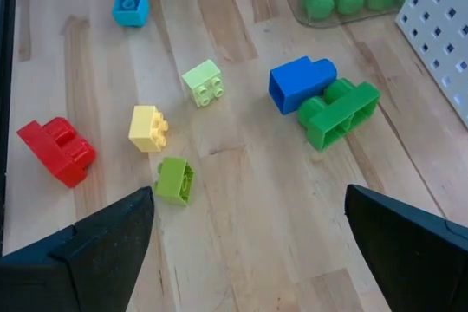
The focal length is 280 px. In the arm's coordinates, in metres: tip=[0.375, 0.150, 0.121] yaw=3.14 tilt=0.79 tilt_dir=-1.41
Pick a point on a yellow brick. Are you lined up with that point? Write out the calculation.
Yellow brick: pixel (149, 125)
Spot straight below the gripper: (269, 242)
Error right in the picture ≈ -0.096 m
Error up in the picture ≈ 0.094 m
Picture right, in the arm's axes = (cos(yaw), sin(yaw)) = (cos(3.14), sin(3.14)) = (-1.000, 0.002)
Picture up, in the arm's axes = (-sin(yaw), cos(yaw)) = (-0.002, -1.000)
Move = error right × picture right + error up × picture up = -0.096 × (-1.000, 0.002) + 0.094 × (-0.002, -1.000) = (0.096, -0.094) m
Target = tip + move = (0.375, 0.150) + (0.096, -0.094) = (0.471, 0.056) m
Length of the move = √(0.096² + (-0.094)²) = 0.134 m
Lined up (within 0.02 m)? 0.134 ≥ 0.02, so no
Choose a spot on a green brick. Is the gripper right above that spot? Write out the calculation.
Green brick: pixel (176, 174)
Spot straight below the gripper: (269, 242)
Error right in the picture ≈ -0.069 m
Error up in the picture ≈ 0.048 m
Picture right, in the arm's axes = (cos(yaw), sin(yaw)) = (cos(3.14), sin(3.14)) = (-1.000, 0.002)
Picture up, in the arm's axes = (-sin(yaw), cos(yaw)) = (-0.002, -1.000)
Move = error right × picture right + error up × picture up = -0.069 × (-1.000, 0.002) + 0.048 × (-0.002, -1.000) = (0.069, -0.048) m
Target = tip + move = (0.375, 0.150) + (0.069, -0.048) = (0.444, 0.102) m
Length of the move = √(0.069² + (-0.048)²) = 0.084 m
Lined up (within 0.02 m)? 0.084 ≥ 0.02, so no
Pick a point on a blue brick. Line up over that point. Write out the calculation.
Blue brick: pixel (302, 78)
Spot straight below the gripper: (269, 242)
Error right in the picture ≈ 0.037 m
Error up in the picture ≈ 0.134 m
Picture right, in the arm's axes = (cos(yaw), sin(yaw)) = (cos(3.14), sin(3.14)) = (-1.000, 0.002)
Picture up, in the arm's axes = (-sin(yaw), cos(yaw)) = (-0.002, -1.000)
Move = error right × picture right + error up × picture up = 0.037 × (-1.000, 0.002) + 0.134 × (-0.002, -1.000) = (-0.037, -0.134) m
Target = tip + move = (0.375, 0.150) + (-0.037, -0.134) = (0.338, 0.016) m
Length of the move = √((-0.037)² + (-0.134)²) = 0.139 m
Lined up before the move (within 0.02 m)? 0.139 ≥ 0.02, so no
